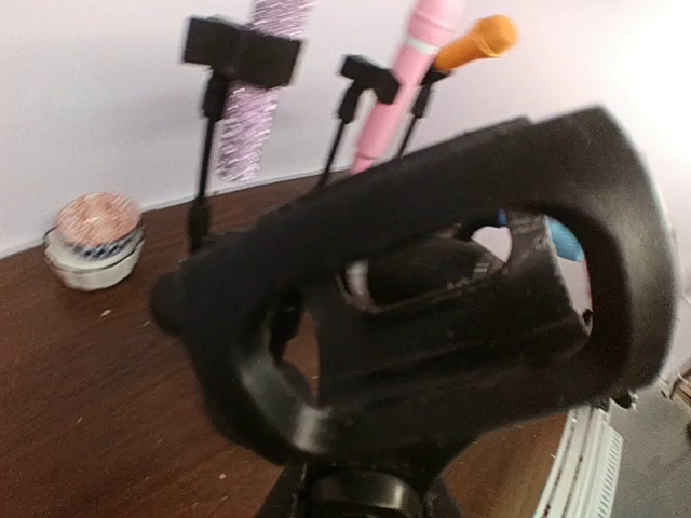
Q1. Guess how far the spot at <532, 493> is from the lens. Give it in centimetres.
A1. I'd estimate 35.9 cm.

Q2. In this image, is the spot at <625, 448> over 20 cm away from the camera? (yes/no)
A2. yes

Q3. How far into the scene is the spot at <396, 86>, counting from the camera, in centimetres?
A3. About 33.0 cm from the camera.

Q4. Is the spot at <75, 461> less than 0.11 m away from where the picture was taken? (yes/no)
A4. no

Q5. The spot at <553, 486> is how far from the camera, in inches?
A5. That's 14.7 in.

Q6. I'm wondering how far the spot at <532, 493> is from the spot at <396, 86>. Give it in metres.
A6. About 0.497 m, straight-line.

